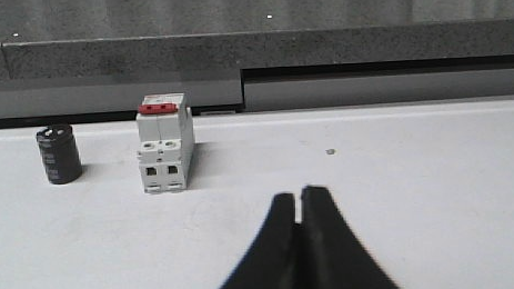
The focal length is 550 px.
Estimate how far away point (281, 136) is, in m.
0.548
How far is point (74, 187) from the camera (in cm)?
48.4
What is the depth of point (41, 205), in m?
0.462
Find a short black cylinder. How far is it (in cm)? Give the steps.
Pixel: (56, 140)
Edge pixels: (52, 126), (66, 182)
Size in the image = √((66 - 52)² + (182 - 126)²) = 58 px
Physical size ≈ 5.1 cm
Distance from the camera = focal length × physical size / size in the image = 550 × 5.1 / 58 = 48.4 cm
